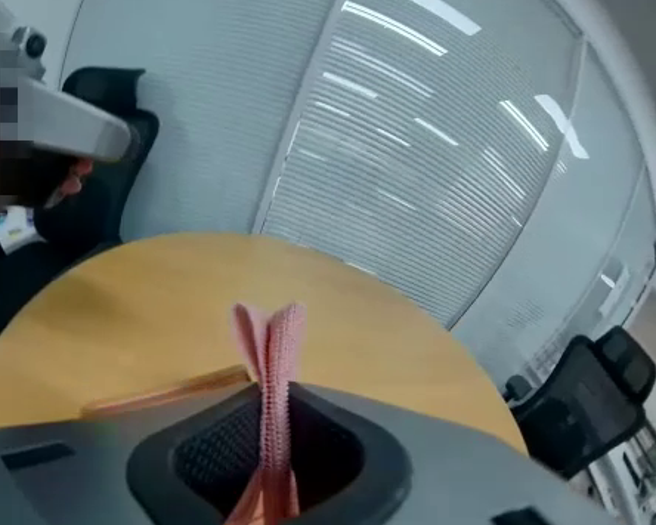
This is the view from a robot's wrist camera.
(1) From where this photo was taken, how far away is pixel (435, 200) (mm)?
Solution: Close to 861 millimetres.
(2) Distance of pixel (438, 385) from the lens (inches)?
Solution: That's 16.9 inches.
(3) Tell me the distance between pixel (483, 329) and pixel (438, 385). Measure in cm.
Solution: Approximately 103.2 centimetres.
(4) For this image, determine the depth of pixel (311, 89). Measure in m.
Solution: The depth is 0.661 metres.
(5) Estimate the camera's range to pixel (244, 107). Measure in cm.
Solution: Around 66.1 centimetres.
